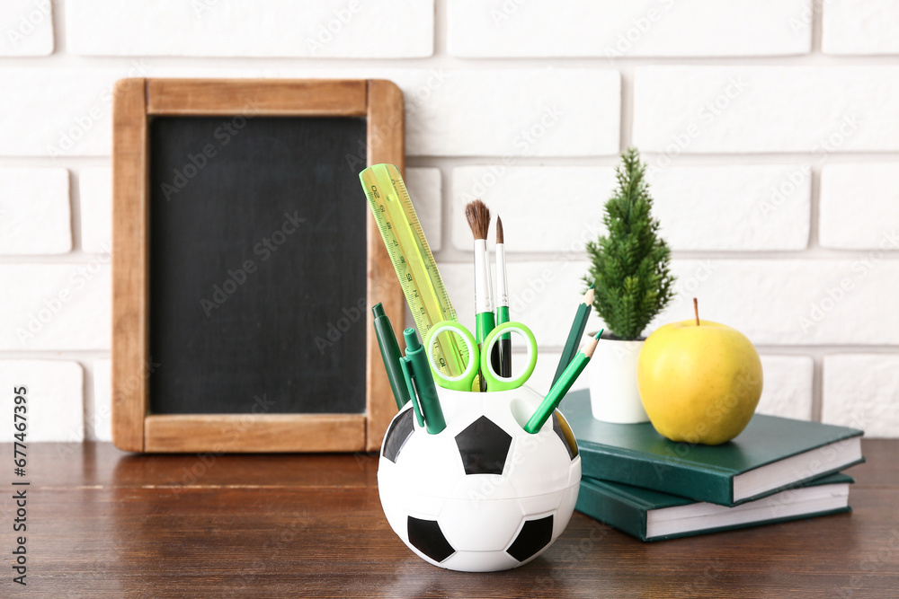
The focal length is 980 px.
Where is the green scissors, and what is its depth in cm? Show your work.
Position in the image: (482, 357)
Endpoints: (428, 356), (536, 358)
Size in pixels = √((536 − 428)² + (358 − 356)²) = 108 px
Physical size ≈ 6.0 cm
Depth = focal length × physical size / size in pixels = 980 × 6.0 / 108 = 54.4 cm
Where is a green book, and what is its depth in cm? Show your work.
Position in the image: (710, 466)
Endpoints: (578, 447), (861, 461)
Size in pixels = √((861 − 578)² + (461 − 447)²) = 283 px
Physical size ≈ 18.2 cm
Depth = focal length × physical size / size in pixels = 980 × 18.2 / 283 = 63.0 cm
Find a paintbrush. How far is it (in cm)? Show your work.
Position in the image: (481, 271)
Endpoints: (477, 199), (485, 390)
Size in pixels = √((485 − 477)² + (390 − 199)²) = 191 px
Physical size ≈ 11.2 cm
Depth = focal length × physical size / size in pixels = 980 × 11.2 / 191 = 57.5 cm
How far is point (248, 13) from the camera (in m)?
0.800
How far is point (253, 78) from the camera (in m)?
0.796
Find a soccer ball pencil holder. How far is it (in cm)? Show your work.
Position in the image: (478, 481)
Endpoints: (379, 494), (579, 467)
Size in pixels = √((579 − 379)² + (494 − 467)²) = 202 px
Physical size ≈ 10.9 cm
Depth = focal length × physical size / size in pixels = 980 × 10.9 / 202 = 52.9 cm
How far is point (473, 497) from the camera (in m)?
0.521
